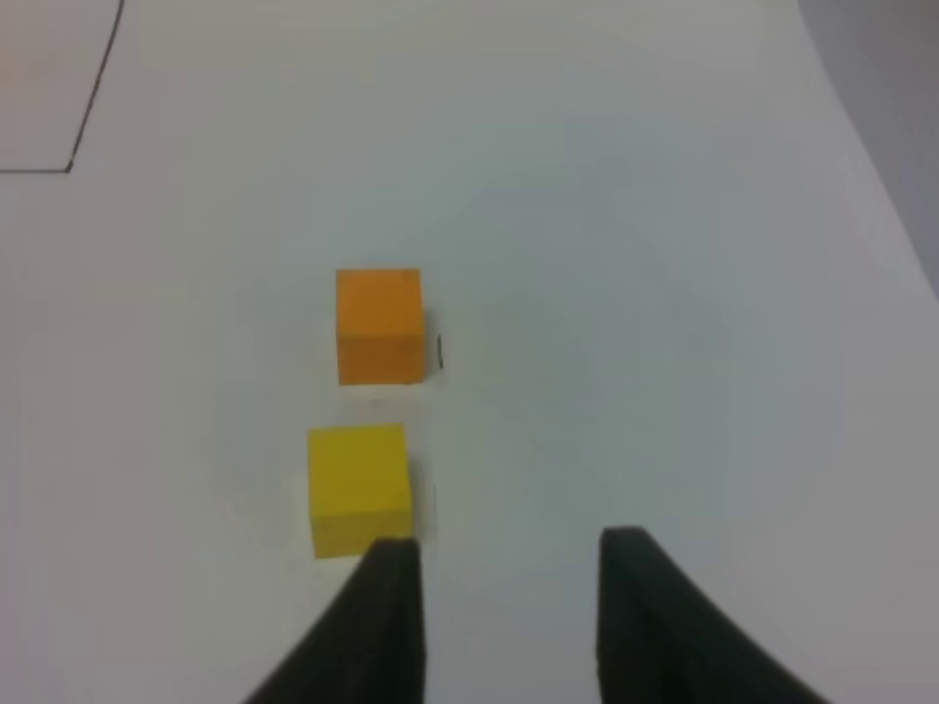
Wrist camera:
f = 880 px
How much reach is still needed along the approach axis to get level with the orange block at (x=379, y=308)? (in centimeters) 27.8cm
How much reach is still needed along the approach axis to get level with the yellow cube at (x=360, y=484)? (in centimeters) 20.4cm
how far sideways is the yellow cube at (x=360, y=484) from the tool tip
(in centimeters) 4.6cm left
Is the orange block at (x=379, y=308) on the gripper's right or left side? Left
